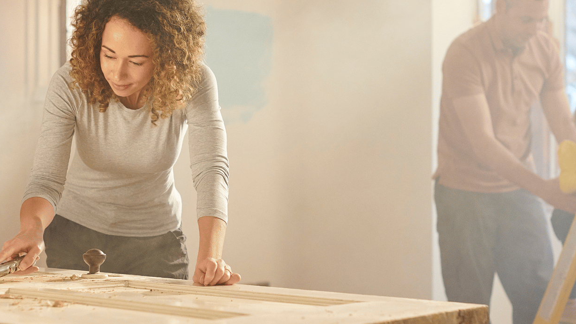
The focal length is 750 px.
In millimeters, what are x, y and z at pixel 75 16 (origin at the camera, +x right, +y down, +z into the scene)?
(-483, -331, 1704)

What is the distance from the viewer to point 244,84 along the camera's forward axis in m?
3.82

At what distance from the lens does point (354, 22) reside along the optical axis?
373 centimetres

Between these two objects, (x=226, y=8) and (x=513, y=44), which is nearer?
(x=513, y=44)

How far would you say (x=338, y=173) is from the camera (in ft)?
12.5

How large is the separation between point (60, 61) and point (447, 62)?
2.50 m

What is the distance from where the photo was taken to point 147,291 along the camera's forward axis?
1232 millimetres

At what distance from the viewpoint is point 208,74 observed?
1673mm

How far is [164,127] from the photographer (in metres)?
1.67

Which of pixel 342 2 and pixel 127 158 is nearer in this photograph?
pixel 127 158

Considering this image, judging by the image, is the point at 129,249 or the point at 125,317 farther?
the point at 129,249

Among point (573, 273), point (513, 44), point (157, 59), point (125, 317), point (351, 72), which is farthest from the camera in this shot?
point (351, 72)

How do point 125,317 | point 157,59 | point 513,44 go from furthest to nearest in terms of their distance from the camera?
point 513,44 > point 157,59 > point 125,317

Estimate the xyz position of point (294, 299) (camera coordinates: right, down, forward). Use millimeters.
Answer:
(10, 208, 1128)

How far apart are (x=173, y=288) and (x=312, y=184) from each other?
2.73 m

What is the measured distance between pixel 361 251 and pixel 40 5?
245 cm

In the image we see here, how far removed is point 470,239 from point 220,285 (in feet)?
6.21

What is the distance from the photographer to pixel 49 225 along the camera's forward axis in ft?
5.96

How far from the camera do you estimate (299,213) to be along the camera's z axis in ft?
13.2

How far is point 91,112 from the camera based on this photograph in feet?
5.44

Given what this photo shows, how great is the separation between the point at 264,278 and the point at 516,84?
164cm

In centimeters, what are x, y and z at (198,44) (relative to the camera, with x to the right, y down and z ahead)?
(-20, -27, 169)

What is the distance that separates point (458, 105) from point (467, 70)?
6.0 inches
